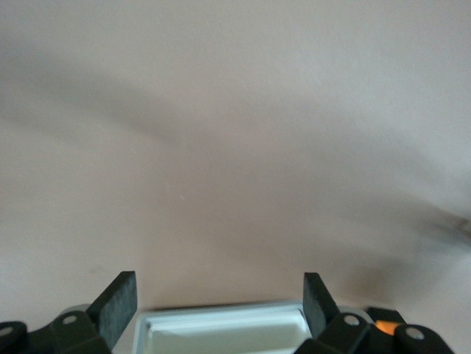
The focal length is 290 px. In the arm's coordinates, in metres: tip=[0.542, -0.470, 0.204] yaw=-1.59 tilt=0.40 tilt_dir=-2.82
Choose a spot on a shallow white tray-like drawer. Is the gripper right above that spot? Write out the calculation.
Shallow white tray-like drawer: pixel (267, 328)
Going straight down, the gripper lands at: (204, 155)
Gap right in the picture ≈ 0.086 m
Gap up in the picture ≈ -0.320 m
Picture right, in the arm's axes = (cos(yaw), sin(yaw)) = (cos(-1.59), sin(-1.59)) = (-0.019, -1.000)
Picture up, in the arm's axes = (-sin(yaw), cos(yaw)) = (1.000, -0.019)
Move = gap right · picture right + gap up · picture up = 0.086 · (-0.019, -1.000) + (-0.320) · (1.000, -0.019) = (-0.322, -0.080) m
Goal = tip + move = (0.542, -0.470) + (-0.322, -0.080) = (0.220, -0.550) m
Length of the move = √((-0.322)² + (-0.080)²) = 0.332 m
Lined up (within 0.02 m)? 0.332 ≥ 0.02, so no
